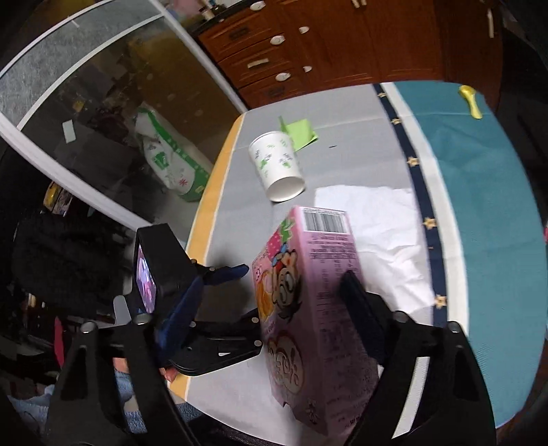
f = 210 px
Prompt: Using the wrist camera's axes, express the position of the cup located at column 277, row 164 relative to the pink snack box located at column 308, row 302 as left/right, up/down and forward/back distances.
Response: Left by 0.012 m; up by 0.117 m; forward by 0.154 m.

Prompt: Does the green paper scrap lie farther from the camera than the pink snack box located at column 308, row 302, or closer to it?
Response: Farther.

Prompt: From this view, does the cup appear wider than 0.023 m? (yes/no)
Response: Yes.

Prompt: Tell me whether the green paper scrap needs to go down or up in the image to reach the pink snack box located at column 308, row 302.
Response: Down.

